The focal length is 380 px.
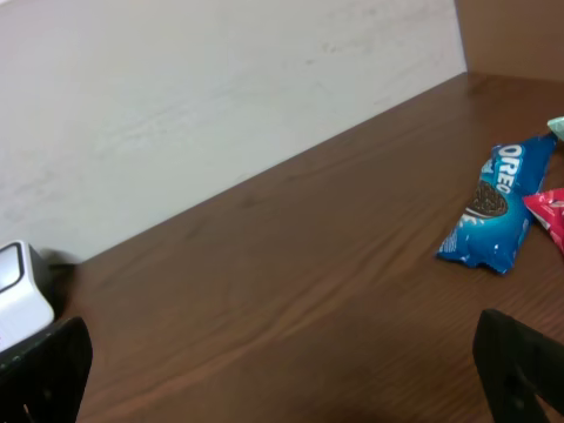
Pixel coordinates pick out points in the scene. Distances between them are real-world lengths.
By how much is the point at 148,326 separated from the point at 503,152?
409 mm

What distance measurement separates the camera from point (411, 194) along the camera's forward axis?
43.4 cm

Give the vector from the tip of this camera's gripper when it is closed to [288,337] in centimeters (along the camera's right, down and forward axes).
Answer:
(0.7, 7.3, 23.1)

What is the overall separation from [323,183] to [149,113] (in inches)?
10.60

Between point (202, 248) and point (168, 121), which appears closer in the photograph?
point (202, 248)

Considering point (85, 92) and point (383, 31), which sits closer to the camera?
point (85, 92)

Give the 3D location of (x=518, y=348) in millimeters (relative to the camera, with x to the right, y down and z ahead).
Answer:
(50, 29, 80)

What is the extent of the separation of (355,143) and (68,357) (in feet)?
1.836

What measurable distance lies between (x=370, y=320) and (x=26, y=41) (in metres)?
0.519

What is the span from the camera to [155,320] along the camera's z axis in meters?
0.411

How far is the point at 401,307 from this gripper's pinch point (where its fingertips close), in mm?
240

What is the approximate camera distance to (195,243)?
0.522m

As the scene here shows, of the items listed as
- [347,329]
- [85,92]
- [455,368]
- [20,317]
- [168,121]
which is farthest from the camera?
[168,121]

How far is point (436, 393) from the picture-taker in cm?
24.3

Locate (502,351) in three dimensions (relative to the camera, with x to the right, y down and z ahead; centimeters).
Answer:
(4.9, 3.1, 8.5)

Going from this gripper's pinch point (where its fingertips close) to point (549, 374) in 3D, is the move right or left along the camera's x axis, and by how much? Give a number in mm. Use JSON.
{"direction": "right", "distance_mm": 52}

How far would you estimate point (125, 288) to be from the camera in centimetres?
49.2

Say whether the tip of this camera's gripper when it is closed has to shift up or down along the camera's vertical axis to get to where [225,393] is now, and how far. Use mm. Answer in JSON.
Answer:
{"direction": "down", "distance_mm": 110}

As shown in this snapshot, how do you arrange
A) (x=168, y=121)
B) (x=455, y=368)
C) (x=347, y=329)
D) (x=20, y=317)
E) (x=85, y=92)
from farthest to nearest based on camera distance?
1. (x=168, y=121)
2. (x=85, y=92)
3. (x=20, y=317)
4. (x=347, y=329)
5. (x=455, y=368)

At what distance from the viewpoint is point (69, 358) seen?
8.4 cm

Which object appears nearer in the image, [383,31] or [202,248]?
[202,248]

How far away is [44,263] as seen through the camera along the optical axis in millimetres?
559

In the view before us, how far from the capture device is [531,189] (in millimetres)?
341

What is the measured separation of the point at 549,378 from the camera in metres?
0.072

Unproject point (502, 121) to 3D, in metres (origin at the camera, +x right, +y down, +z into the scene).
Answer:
(0.285, -0.117, 0.495)

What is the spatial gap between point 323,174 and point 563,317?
347mm

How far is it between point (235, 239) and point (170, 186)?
0.171 meters
